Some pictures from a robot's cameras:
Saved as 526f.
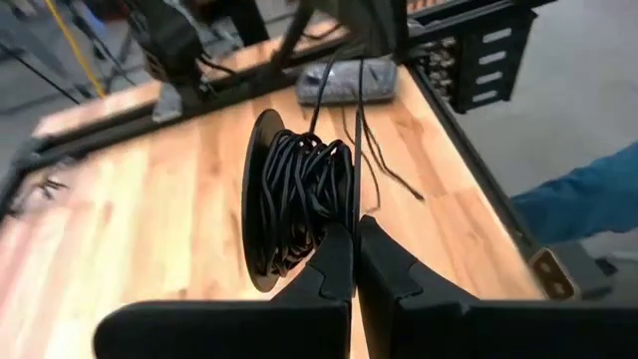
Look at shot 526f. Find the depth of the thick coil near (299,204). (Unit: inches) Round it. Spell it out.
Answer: Five inches
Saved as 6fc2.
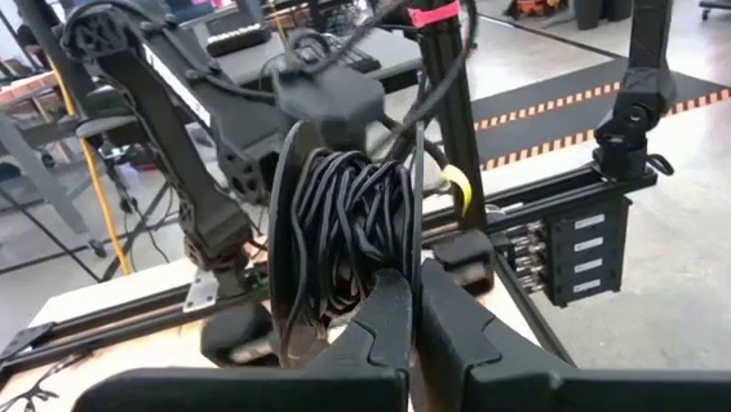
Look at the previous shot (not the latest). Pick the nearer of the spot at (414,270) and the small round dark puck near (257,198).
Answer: The spot at (414,270)
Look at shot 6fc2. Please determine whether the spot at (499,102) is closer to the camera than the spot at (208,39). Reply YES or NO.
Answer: NO
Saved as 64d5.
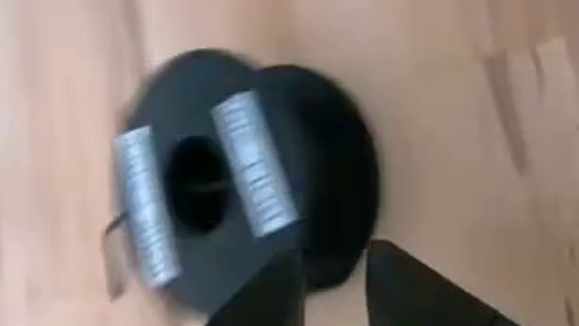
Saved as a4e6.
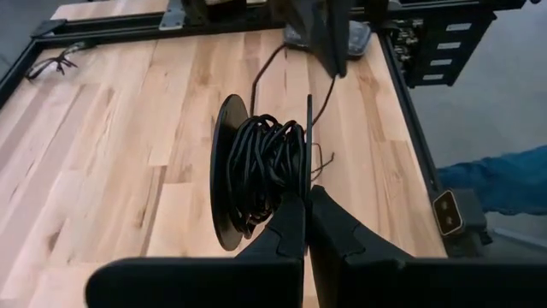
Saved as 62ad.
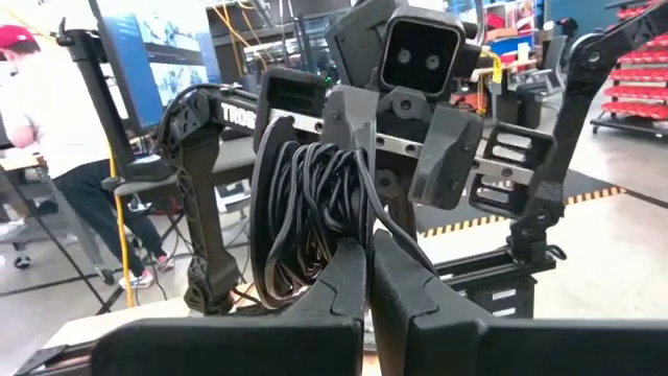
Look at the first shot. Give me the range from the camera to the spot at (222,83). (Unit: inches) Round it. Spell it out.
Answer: Twenty-three inches
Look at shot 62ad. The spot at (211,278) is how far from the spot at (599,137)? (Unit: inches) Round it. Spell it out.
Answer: One hundred fifty-six inches
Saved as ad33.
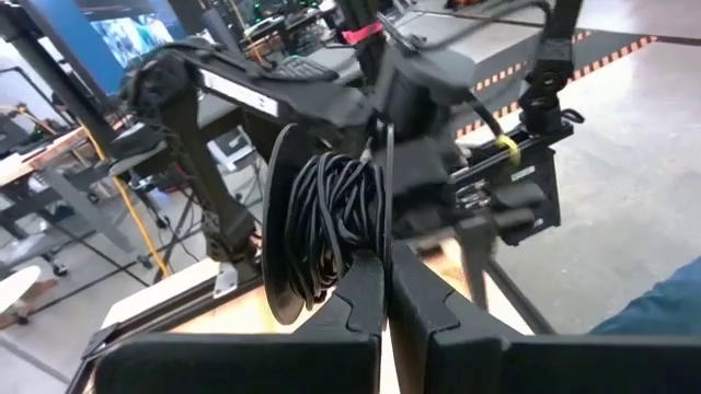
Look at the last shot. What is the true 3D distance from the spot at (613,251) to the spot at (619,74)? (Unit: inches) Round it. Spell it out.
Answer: Fifty-four inches
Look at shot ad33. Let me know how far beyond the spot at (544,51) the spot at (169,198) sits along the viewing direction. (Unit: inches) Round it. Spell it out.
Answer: One hundred thirteen inches
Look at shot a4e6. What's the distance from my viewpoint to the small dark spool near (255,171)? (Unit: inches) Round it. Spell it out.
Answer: Five inches
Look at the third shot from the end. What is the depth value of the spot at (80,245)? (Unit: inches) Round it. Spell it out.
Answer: Fourteen inches
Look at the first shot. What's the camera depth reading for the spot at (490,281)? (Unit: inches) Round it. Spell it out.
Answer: Twelve inches
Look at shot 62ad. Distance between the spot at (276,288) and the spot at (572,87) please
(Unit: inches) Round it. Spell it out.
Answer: Twenty-two inches
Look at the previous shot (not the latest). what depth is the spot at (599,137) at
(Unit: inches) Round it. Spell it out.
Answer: One hundred thirty inches
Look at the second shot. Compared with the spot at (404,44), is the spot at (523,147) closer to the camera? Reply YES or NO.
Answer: NO
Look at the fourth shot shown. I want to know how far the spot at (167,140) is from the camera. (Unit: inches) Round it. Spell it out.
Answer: Seventeen inches
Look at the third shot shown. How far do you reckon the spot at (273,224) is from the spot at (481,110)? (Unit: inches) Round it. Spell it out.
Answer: Two inches
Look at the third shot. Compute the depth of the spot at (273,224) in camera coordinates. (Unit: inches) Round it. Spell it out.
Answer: Five inches
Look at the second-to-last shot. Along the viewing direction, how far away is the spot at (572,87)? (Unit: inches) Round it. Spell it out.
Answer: Twenty inches
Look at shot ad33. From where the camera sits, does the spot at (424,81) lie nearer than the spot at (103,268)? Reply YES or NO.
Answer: YES
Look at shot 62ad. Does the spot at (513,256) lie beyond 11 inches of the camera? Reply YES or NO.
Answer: YES
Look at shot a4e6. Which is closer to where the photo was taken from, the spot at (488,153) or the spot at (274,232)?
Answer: The spot at (274,232)
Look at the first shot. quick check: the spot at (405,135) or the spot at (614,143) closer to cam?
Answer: The spot at (405,135)
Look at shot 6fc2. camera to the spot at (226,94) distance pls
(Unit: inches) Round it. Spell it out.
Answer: Fourteen inches
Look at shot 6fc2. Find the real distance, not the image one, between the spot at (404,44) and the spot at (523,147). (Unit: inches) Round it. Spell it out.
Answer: Fifty-three inches
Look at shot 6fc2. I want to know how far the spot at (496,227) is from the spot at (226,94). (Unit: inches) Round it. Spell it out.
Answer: Sixteen inches
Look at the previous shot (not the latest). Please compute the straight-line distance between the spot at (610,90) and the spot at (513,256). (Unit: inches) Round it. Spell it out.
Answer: One hundred forty-one inches
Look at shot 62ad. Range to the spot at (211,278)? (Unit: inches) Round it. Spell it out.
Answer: Twenty-two inches
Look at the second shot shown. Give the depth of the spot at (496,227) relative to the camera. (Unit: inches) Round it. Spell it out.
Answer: Twenty-four inches
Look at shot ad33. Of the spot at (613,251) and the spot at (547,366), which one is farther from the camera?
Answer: The spot at (613,251)
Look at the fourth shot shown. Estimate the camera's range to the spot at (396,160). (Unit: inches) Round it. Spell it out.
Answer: Fifteen inches
